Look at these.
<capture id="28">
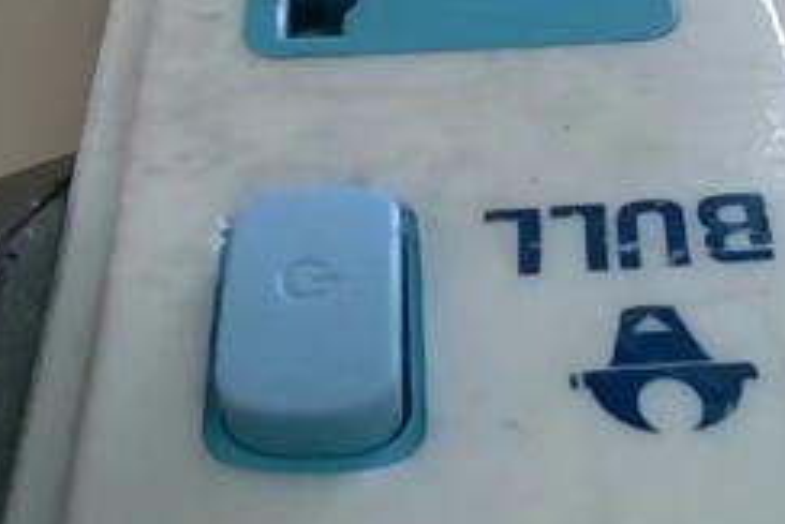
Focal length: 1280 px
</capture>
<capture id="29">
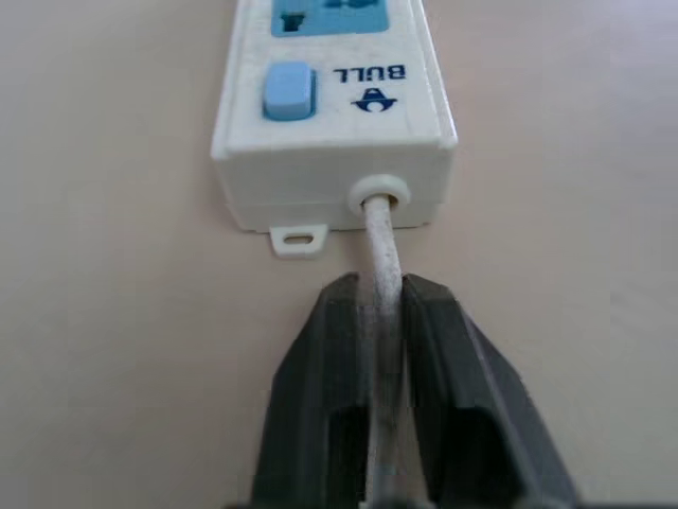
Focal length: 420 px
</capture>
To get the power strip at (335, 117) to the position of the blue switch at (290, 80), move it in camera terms 0.011 m left, 0.010 m up and 0.003 m forward.
